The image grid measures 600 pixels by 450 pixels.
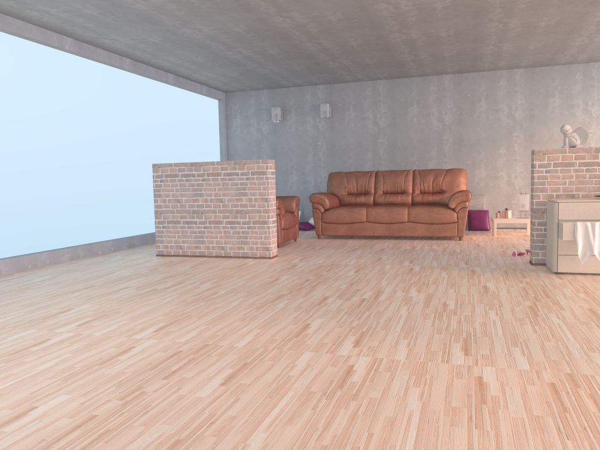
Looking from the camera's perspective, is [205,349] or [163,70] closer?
[205,349]

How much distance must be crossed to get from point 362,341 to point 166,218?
381 centimetres

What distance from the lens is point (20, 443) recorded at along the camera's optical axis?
165cm

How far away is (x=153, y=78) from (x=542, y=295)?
5937mm

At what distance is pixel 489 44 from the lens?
21.2 ft

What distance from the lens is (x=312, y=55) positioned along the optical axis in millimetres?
6834

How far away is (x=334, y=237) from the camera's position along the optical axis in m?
7.54

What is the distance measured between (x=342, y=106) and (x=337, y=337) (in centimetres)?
670

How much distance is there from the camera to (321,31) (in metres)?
5.78

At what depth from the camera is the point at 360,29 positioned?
572 cm

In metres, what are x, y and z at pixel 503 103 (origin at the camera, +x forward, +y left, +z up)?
(8.08, -3.17, 1.89)

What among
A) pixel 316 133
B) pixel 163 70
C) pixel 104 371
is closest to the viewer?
pixel 104 371

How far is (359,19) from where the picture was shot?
5368mm

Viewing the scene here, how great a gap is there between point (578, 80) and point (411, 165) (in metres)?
2.73

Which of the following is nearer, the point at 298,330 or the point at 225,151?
the point at 298,330

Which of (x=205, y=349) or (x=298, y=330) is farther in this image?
(x=298, y=330)

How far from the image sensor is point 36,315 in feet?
10.9

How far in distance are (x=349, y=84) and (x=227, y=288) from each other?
5730mm

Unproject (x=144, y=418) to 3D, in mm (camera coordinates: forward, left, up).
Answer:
(1806, 541, -673)

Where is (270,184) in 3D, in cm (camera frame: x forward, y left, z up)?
(552, 31, 43)

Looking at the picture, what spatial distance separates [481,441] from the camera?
1.60m

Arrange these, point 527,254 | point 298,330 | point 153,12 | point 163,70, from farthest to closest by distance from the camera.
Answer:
point 163,70 → point 527,254 → point 153,12 → point 298,330

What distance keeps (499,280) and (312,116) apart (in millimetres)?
5638
